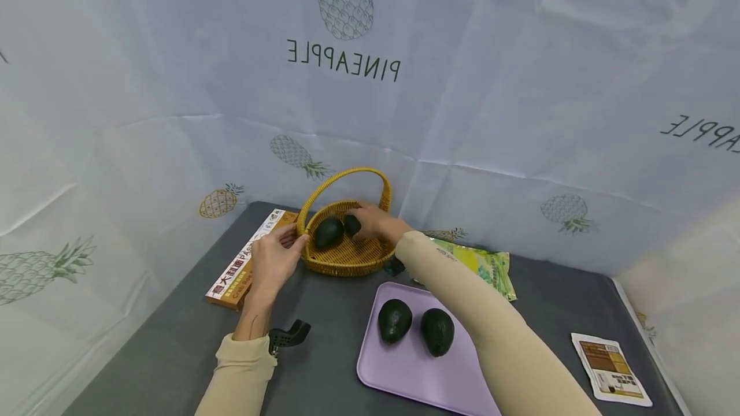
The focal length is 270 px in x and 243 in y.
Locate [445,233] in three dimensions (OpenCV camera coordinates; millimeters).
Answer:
(201, 77, 711)

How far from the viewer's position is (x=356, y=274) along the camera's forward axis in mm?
600

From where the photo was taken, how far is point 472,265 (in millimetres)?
640

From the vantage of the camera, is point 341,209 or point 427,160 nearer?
point 427,160

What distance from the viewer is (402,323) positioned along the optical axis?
0.500m

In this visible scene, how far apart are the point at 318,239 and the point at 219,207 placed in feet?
1.062

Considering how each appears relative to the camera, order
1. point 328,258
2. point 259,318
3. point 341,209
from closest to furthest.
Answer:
1. point 259,318
2. point 328,258
3. point 341,209

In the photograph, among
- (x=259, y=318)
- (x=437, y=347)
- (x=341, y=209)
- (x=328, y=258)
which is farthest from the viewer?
(x=341, y=209)

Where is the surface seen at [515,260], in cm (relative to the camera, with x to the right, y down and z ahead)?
(40.1, 16.1, 73.5)

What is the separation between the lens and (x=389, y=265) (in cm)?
50.1

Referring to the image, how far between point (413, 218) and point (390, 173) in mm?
166

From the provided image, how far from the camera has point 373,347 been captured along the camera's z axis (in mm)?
497

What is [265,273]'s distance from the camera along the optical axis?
1.332 feet

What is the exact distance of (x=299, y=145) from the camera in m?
0.577

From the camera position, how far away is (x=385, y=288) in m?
0.588

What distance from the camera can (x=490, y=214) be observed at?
649 millimetres

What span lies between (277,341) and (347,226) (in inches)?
13.21

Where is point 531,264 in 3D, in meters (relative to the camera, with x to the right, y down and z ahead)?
(0.439, 0.172, 0.727)

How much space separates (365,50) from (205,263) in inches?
22.70

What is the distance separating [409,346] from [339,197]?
413mm

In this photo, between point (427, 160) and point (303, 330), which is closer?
point (303, 330)

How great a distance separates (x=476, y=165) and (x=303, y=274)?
1.512ft

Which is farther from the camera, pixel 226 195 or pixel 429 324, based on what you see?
pixel 226 195
